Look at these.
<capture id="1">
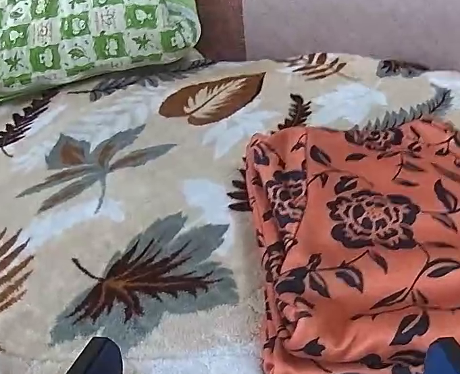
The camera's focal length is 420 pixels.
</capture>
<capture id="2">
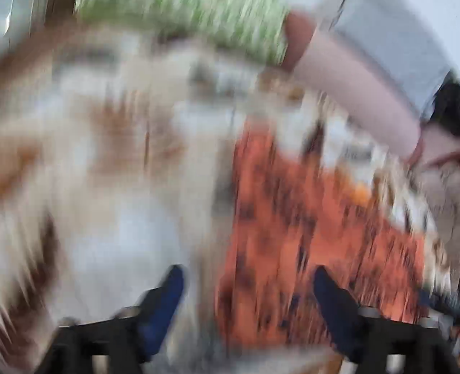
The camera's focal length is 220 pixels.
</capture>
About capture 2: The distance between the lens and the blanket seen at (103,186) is 17.7cm.
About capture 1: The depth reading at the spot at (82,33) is 54.4cm.
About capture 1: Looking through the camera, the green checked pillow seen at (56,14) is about 53.6cm away.
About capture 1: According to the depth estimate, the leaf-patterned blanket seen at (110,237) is 38.1cm from the camera.
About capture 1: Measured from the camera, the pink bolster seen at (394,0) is 63.6cm away.
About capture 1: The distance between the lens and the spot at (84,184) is 44.1cm.
